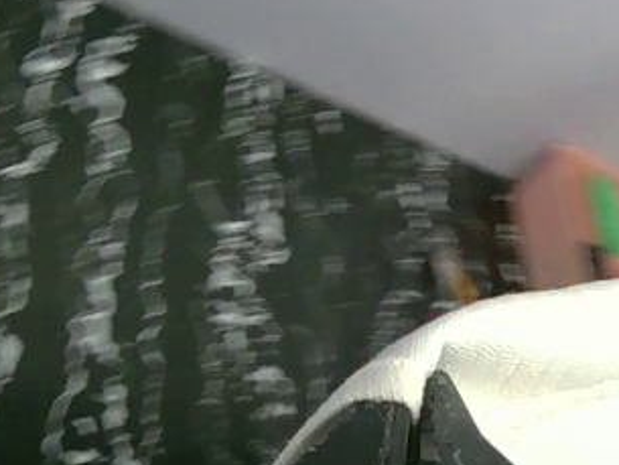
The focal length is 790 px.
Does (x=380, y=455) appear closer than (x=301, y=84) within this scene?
Yes

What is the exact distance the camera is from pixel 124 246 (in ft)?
1.96

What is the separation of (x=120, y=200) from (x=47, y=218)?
0.06 m

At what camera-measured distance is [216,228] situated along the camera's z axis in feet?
2.13

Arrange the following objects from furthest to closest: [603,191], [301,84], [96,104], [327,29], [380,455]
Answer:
[603,191] > [301,84] > [327,29] > [96,104] > [380,455]

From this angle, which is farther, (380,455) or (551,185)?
(551,185)

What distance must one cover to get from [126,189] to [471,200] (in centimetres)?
38.9

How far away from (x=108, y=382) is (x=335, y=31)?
37.7 cm

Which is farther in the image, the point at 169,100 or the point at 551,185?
the point at 551,185

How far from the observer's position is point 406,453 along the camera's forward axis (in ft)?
0.34

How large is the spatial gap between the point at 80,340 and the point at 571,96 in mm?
537

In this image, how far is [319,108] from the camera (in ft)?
2.60

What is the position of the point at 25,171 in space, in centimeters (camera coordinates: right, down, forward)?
(-19.4, -4.1, 58.5)

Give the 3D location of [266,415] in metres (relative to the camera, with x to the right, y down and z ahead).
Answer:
(-0.030, 0.134, 0.584)

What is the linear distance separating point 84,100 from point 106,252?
0.13m

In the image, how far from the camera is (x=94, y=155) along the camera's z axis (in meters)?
0.62

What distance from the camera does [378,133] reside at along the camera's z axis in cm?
82.3

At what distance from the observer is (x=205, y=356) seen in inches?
22.96

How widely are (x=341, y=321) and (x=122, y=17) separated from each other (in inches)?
12.49

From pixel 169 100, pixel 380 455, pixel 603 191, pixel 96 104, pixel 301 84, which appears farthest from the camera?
pixel 603 191

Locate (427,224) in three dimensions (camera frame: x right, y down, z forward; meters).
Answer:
(0.119, -0.008, 0.792)

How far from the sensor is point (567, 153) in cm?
86.0

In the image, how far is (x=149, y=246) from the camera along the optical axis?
60.6cm
